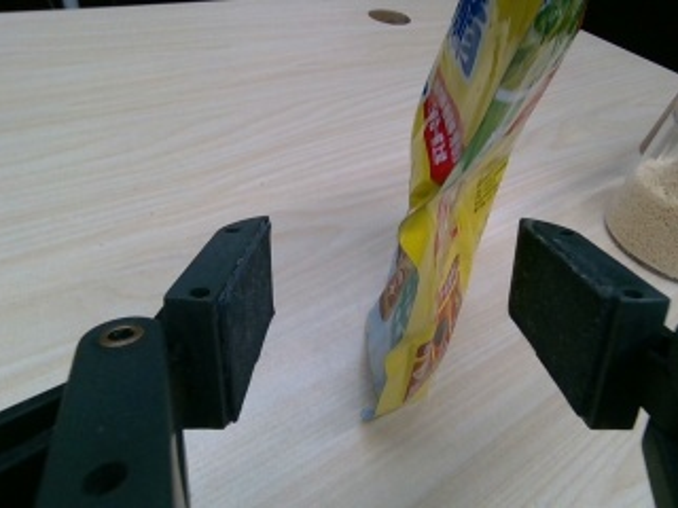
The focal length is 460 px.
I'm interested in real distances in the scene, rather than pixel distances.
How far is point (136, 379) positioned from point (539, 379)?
18.3 centimetres

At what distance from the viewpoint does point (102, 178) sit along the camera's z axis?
0.873 ft

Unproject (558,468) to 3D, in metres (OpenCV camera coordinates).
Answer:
(0.085, 0.083, 0.173)

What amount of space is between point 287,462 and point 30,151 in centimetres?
23.7

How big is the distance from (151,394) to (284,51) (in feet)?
1.354

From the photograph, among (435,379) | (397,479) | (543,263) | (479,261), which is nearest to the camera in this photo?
(543,263)

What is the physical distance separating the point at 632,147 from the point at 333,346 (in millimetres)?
325

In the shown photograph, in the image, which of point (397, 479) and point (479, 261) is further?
point (479, 261)

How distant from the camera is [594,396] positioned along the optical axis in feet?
0.256

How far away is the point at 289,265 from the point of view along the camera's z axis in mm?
234

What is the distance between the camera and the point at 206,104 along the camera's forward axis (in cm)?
33.7

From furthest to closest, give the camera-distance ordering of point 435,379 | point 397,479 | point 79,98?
point 79,98
point 435,379
point 397,479

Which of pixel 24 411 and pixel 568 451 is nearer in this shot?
pixel 24 411

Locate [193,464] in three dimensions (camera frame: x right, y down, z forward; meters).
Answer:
(-0.050, 0.074, 0.162)

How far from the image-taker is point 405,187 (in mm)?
292

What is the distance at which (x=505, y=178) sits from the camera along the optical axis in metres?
0.313

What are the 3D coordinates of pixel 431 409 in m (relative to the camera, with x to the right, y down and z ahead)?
(0.038, 0.063, 0.185)

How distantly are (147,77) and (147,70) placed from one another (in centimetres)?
1.1

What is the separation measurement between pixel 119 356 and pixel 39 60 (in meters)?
0.381

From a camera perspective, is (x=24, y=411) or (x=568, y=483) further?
(x=568, y=483)

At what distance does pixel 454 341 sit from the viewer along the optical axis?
0.210 metres

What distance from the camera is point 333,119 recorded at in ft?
1.122

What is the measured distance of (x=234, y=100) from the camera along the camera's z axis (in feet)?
1.132
